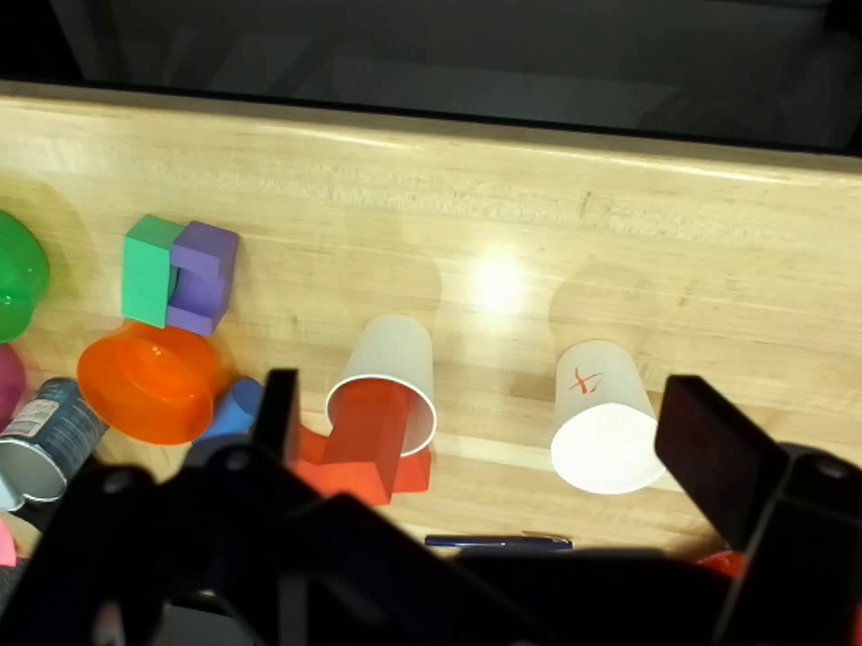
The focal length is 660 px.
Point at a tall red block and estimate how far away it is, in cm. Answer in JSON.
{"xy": [369, 440], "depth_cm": 40.5}
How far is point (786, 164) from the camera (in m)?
0.41
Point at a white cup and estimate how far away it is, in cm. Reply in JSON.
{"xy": [397, 344], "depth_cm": 48.0}
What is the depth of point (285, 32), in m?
1.42
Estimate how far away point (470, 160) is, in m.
0.44
